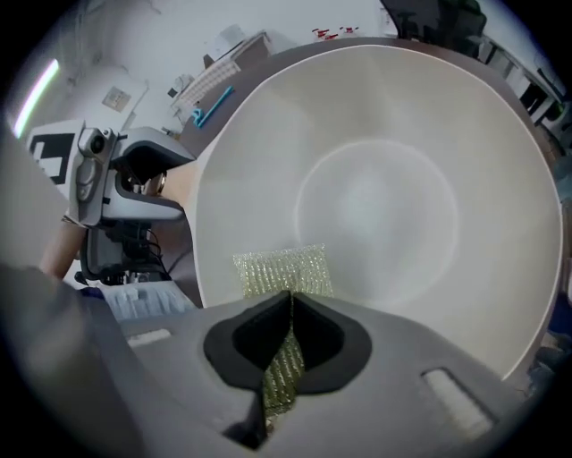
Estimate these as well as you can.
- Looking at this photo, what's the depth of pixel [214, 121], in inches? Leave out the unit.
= 13.0
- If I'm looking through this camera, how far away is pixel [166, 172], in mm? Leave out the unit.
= 120
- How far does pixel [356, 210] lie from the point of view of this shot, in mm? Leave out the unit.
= 143
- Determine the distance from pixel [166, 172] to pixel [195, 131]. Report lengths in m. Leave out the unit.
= 0.442
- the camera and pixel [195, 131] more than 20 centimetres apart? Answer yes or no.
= yes
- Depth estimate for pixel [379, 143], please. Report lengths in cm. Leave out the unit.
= 13.5
